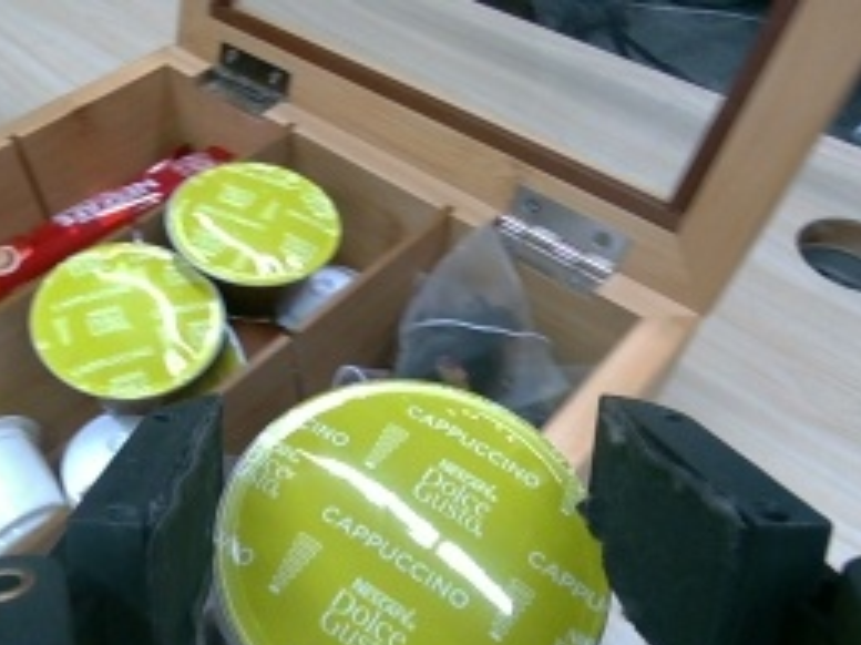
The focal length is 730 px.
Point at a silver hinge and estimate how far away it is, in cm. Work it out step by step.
Pixel: (560, 241)
Opposite edges: (503, 214), (613, 269)
Size in the image = √((613 − 503)² + (269 − 214)²) = 123 px
Real size ≈ 3.8 cm
Depth = focal length × real size ÷ size in the image = 730 × 3.8 ÷ 123 = 22.6 cm
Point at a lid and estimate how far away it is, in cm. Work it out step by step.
Pixel: (127, 317)
Opposite edges: (31, 322), (224, 322)
Size in the image = 224 − 31 = 193 px
Real size ≈ 5.3 cm
Depth = focal length × real size ÷ size in the image = 730 × 5.3 ÷ 193 = 20.0 cm
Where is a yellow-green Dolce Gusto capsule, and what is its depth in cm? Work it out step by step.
Pixel: (417, 590)
Opposite edges: (217, 563), (600, 563)
Size in the image = 600 − 217 = 383 px
Real size ≈ 4.5 cm
Depth = focal length × real size ÷ size in the image = 730 × 4.5 ÷ 383 = 8.6 cm
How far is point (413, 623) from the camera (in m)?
0.08
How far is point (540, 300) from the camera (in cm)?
21.7
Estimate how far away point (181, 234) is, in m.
0.22
